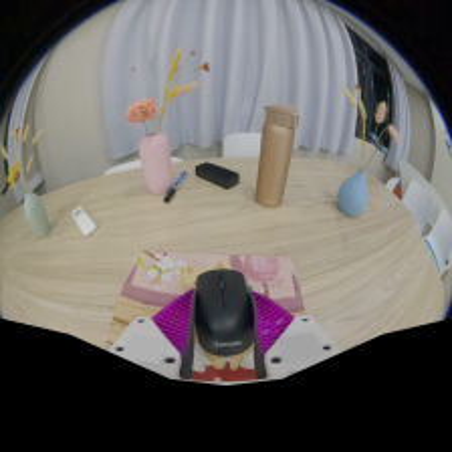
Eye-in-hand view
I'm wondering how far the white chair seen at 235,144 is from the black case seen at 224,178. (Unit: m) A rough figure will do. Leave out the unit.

0.57

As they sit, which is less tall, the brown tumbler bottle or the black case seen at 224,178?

black case

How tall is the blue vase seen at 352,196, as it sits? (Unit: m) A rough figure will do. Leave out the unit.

0.11

